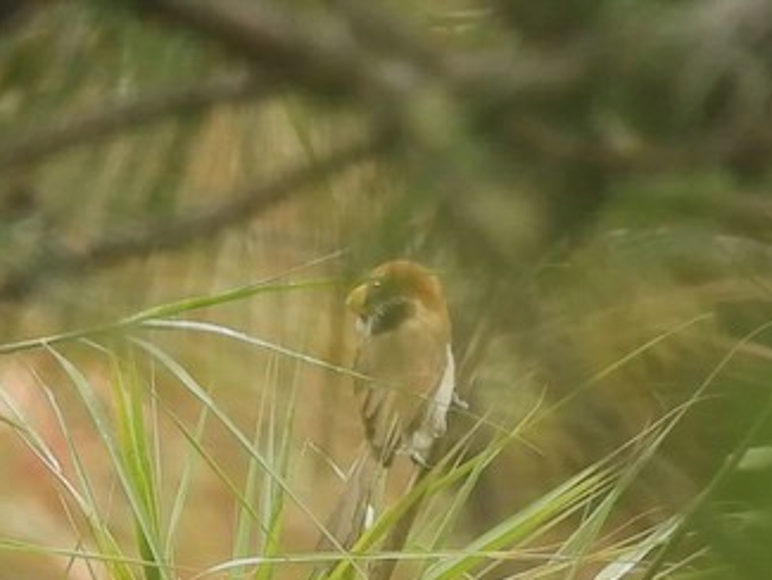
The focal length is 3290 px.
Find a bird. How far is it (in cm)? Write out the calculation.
Position in the image: (395, 381)
Edges: (352, 543), (416, 262)
Size in the image = √((416 − 352)² + (543 − 262)²) = 288 px
True size ≈ 9.8 cm
Depth = focal length × true size / size in the image = 3290 × 9.8 / 288 = 112.0 cm
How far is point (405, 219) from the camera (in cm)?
72.4
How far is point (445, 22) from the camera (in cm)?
68.3
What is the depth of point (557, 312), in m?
0.759
